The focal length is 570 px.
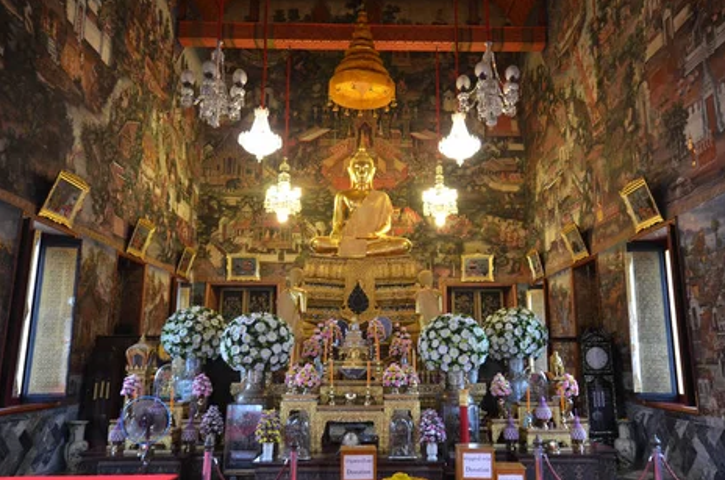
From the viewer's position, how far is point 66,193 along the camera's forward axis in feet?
22.7

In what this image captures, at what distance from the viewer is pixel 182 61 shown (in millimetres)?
12101

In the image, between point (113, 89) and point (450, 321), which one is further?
point (113, 89)

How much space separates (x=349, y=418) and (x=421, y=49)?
880cm

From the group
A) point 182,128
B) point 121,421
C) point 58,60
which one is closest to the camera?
point 121,421

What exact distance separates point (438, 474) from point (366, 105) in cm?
689

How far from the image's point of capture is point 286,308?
7.81 m

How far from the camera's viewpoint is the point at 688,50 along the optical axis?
20.2 feet

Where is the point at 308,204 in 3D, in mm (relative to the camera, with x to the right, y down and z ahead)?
(-1227, -831, 13228)

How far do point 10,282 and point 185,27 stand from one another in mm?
7345

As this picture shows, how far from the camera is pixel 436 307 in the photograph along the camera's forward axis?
7988 millimetres

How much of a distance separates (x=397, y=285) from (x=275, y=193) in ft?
7.97

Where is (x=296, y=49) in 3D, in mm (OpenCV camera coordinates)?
(-1522, -4411, 13239)

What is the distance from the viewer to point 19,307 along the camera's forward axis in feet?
20.4

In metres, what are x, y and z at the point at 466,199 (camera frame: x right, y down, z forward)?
(2.42, -0.94, 13.13)

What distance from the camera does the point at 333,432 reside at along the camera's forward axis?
6.01m

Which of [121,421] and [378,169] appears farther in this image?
[378,169]

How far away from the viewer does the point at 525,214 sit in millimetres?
13044

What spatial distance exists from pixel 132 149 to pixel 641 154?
770 centimetres

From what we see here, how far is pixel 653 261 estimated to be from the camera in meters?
7.66

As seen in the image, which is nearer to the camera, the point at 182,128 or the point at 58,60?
the point at 58,60

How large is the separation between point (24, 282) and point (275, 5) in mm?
9749

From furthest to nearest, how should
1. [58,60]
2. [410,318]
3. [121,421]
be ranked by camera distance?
[410,318], [58,60], [121,421]
